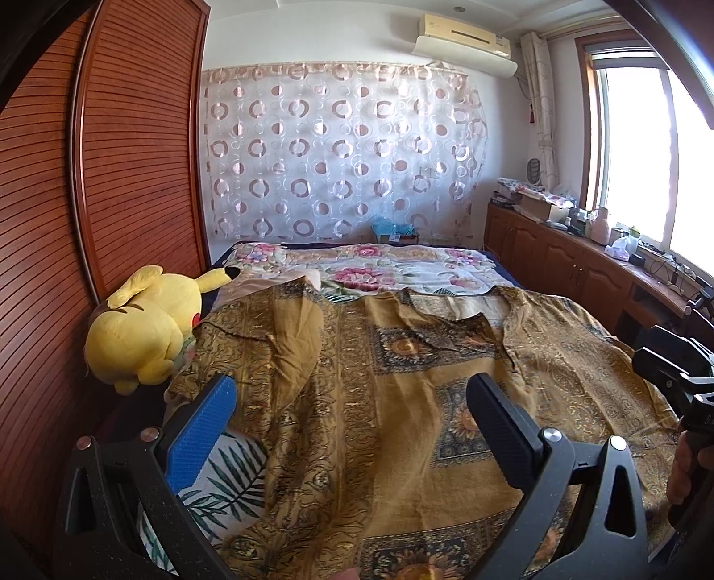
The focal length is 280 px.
1. Tell me the distance from the viewpoint to the floral quilt located at x=365, y=268.
(1) 1279 mm
(2) 622 mm
(3) 302 mm
(1) 1279 mm
2. Tell me the distance from the viewpoint to the mustard-brown patterned shirt located at x=401, y=402.
(1) 259 mm
(2) 145 mm
(1) 259 mm
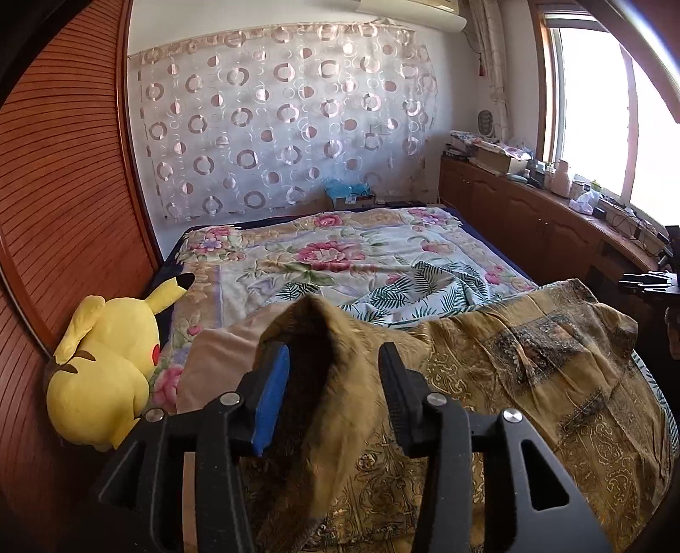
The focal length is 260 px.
3. Tell me the distance from the viewpoint to the ochre patterned garment located at x=510, y=383.
(1) 228 mm
(2) 117 mm
(3) 443 mm
(1) 228 mm
4. Tell me the distance from the viewpoint to pixel x=390, y=134.
(1) 1717 mm
(2) 695 mm
(3) 2698 mm
(4) 1092 mm
(1) 1717 mm
